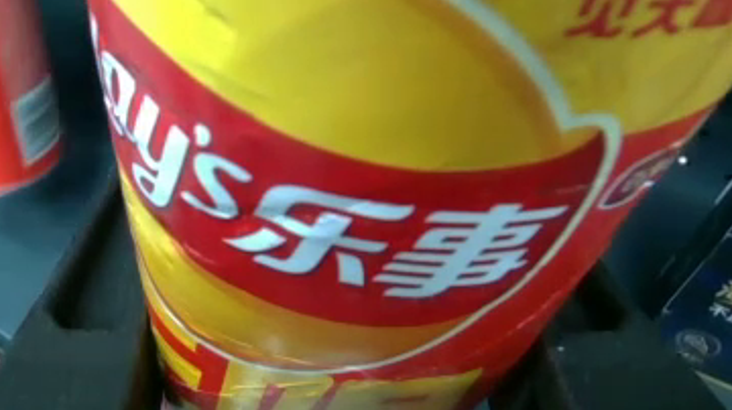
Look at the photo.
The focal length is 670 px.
Does point 712,277 fall at a range of less than 20 centimeters from the camera?
Options: No | Yes
No

Using depth, how far is point 17,57 from point 84,153?
Options: 7.9 centimeters | 13.7 centimeters
13.7 centimeters

Estimate how far from the lens point 665,218 is.
Options: 19.4 centimeters | 40.9 centimeters | 28.2 centimeters | 13.4 centimeters
40.9 centimeters

